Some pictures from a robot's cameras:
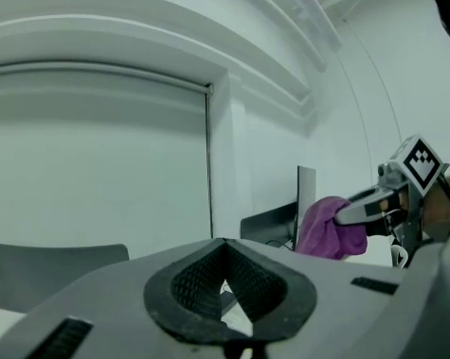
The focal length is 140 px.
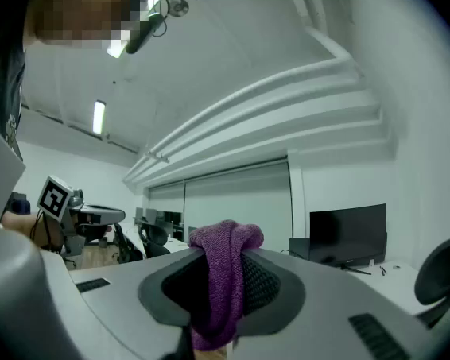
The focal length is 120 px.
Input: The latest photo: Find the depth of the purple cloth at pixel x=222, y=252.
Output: 3.4 inches
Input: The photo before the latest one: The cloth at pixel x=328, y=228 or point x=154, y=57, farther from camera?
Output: point x=154, y=57
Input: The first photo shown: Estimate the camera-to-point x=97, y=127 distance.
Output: 19.2 inches
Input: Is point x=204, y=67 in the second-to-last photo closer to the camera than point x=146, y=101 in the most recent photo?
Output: yes
